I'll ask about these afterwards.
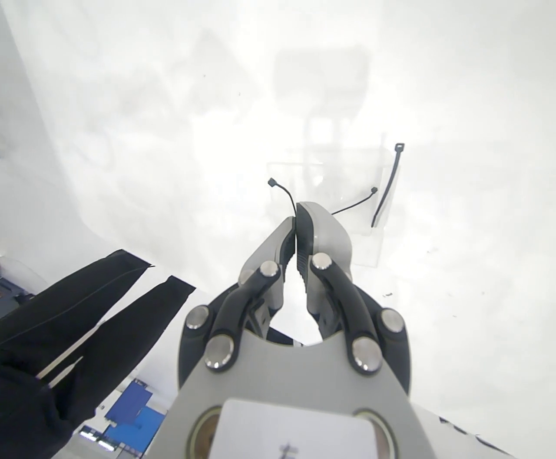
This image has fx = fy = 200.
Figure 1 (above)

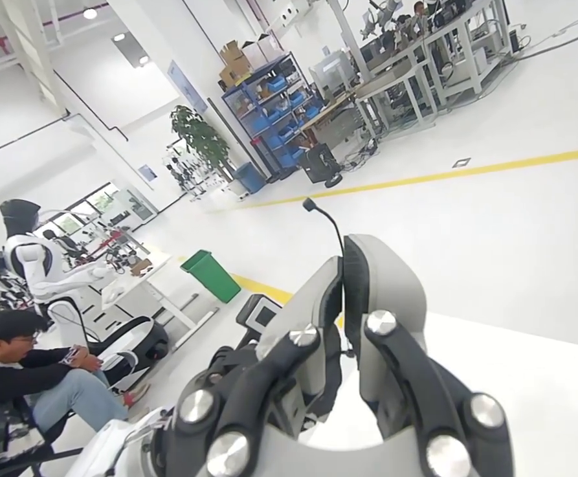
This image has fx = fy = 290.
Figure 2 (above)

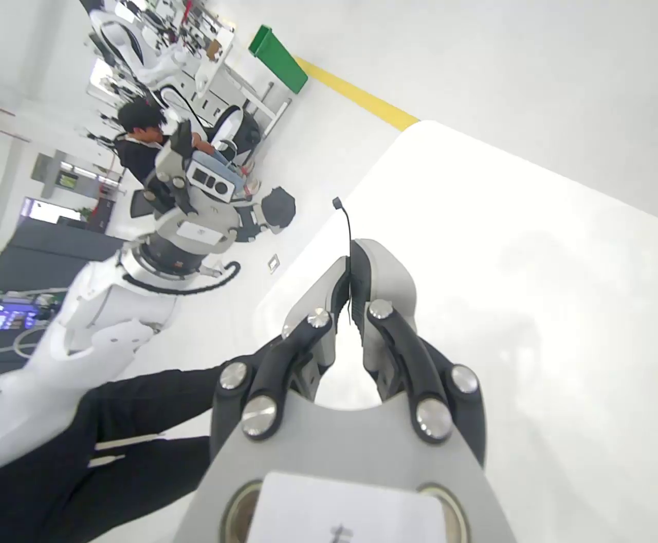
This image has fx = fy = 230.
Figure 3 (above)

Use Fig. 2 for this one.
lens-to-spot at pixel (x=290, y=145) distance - 522 centimetres
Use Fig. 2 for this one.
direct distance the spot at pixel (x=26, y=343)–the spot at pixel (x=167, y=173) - 579 centimetres
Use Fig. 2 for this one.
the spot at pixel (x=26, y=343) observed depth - 176 centimetres
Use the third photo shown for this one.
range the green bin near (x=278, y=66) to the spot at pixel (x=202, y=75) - 69 centimetres
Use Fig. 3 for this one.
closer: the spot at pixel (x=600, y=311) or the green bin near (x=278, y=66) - the spot at pixel (x=600, y=311)
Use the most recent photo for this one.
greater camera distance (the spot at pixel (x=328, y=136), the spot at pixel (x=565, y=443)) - the spot at pixel (x=328, y=136)
